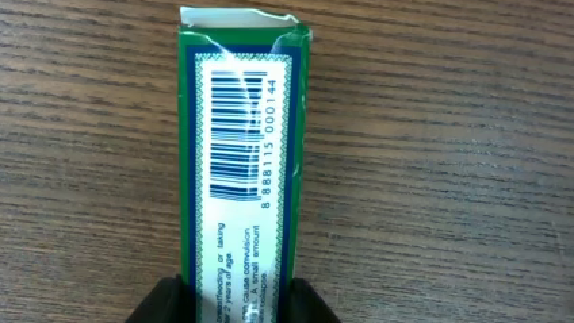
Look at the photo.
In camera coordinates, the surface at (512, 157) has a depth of 129 mm.
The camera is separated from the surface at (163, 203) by 113 mm.
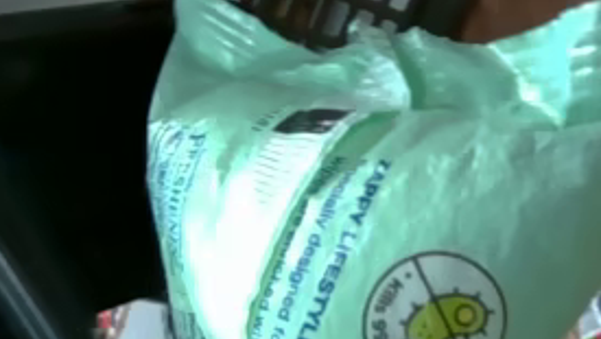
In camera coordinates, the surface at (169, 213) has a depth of 94 mm.
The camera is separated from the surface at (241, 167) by 82 mm.
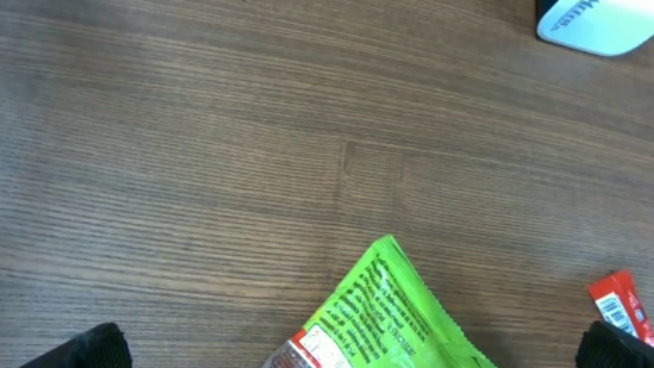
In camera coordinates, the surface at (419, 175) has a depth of 279 mm.
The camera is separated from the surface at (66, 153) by 234 mm.
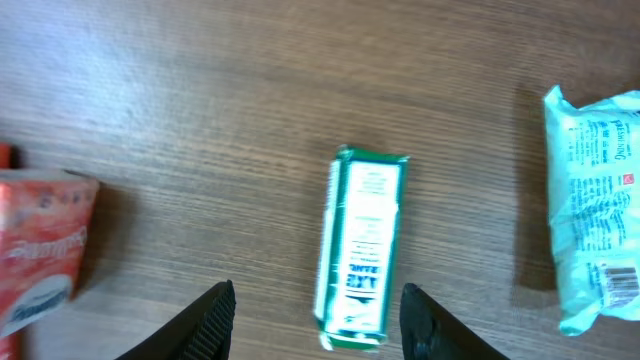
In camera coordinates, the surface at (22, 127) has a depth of 177 mm.
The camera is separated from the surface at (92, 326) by 183 mm.
